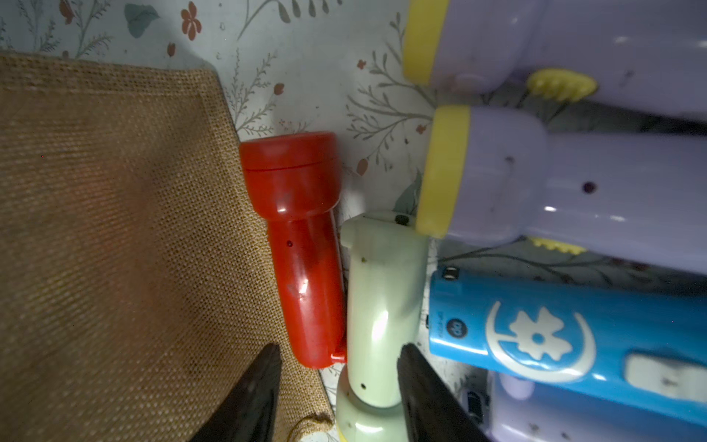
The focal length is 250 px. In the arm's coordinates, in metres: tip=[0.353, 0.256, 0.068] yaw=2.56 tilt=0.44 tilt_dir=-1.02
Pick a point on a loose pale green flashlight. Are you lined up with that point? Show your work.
Loose pale green flashlight: pixel (383, 290)
Spot straight below the gripper: (363, 320)
Offset right in the picture ≈ 0.008 m
Offset up in the picture ≈ 0.016 m
Picture right, in the arm's axes = (cos(yaw), sin(yaw)) = (cos(2.56), sin(2.56)) = (-0.836, 0.549)
Picture up, in the arm's axes = (-sin(yaw), cos(yaw)) = (-0.549, -0.836)
Move = offset right × picture right + offset up × picture up = 0.008 × (-0.836, 0.549) + 0.016 × (-0.549, -0.836) = (-0.015, -0.009) m
New position = tip + move = (0.353, 0.256) + (-0.015, -0.009) = (0.338, 0.247) m
Distance to move = √((-0.015)² + (-0.009)²) = 0.017 m
Lined up (within 0.02 m)? 0.017 < 0.02, so yes
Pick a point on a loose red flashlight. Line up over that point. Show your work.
Loose red flashlight: pixel (298, 229)
Spot straight below the gripper: (363, 320)
Offset right in the picture ≈ -0.032 m
Offset up in the picture ≈ 0.038 m
Picture right, in the arm's axes = (cos(yaw), sin(yaw)) = (cos(2.56), sin(2.56)) = (-0.836, 0.549)
Picture up, in the arm's axes = (-sin(yaw), cos(yaw)) = (-0.549, -0.836)
Move = offset right × picture right + offset up × picture up = -0.032 × (-0.836, 0.549) + 0.038 × (-0.549, -0.836) = (0.006, -0.049) m
New position = tip + move = (0.353, 0.256) + (0.006, -0.049) = (0.359, 0.207) m
Distance to move = √(0.006² + (-0.049)²) = 0.049 m
Lined up already (within 0.02 m)? 0.049 ≥ 0.02, so no
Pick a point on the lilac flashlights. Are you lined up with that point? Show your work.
Lilac flashlights: pixel (573, 183)
Spot straight below the gripper: (363, 320)
Offset right in the picture ≈ 0.062 m
Offset up in the picture ≈ 0.065 m
Picture right, in the arm's axes = (cos(yaw), sin(yaw)) = (cos(2.56), sin(2.56)) = (-0.836, 0.549)
Picture up, in the arm's axes = (-sin(yaw), cos(yaw)) = (-0.549, -0.836)
Move = offset right × picture right + offset up × picture up = 0.062 × (-0.836, 0.549) + 0.065 × (-0.549, -0.836) = (-0.088, -0.020) m
New position = tip + move = (0.353, 0.256) + (-0.088, -0.020) = (0.265, 0.236) m
Distance to move = √((-0.088)² + (-0.020)²) = 0.090 m
Lined up (within 0.02 m)? 0.090 ≥ 0.02, so no
